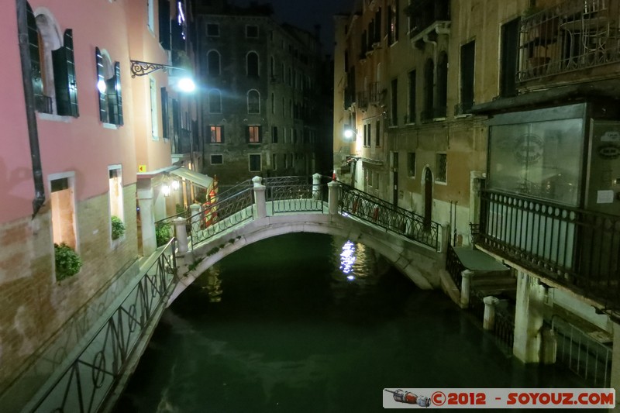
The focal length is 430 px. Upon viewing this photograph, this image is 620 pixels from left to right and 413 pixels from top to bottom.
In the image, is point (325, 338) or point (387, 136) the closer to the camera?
point (325, 338)

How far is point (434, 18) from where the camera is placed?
15570 mm

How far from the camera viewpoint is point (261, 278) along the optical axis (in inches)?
657

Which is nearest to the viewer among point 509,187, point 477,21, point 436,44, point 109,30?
point 509,187

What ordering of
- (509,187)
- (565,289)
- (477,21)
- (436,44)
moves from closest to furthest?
1. (565,289)
2. (509,187)
3. (477,21)
4. (436,44)

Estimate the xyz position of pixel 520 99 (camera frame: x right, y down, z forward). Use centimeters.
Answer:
(343, -175, 705)

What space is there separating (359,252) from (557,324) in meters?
10.6

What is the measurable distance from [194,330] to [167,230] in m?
3.68

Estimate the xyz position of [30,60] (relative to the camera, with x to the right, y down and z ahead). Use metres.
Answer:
(-4.00, -2.09, 6.19)

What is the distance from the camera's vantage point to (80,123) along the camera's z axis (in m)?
8.09

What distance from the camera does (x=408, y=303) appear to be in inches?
547

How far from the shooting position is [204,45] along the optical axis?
34719 mm

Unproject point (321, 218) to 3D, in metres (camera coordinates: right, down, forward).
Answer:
(0.38, 0.39, 14.46)

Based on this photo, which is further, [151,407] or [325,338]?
[325,338]

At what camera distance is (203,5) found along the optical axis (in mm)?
34688

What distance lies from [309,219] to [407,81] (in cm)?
900

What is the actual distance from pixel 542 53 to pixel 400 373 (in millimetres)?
8249

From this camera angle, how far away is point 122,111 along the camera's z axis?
426 inches

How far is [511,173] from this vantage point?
7871 millimetres

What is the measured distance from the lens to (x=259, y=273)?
17.3 meters

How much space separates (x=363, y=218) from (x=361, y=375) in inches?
245

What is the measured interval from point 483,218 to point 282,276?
9.70 m

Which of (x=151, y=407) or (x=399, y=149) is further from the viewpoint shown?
(x=399, y=149)
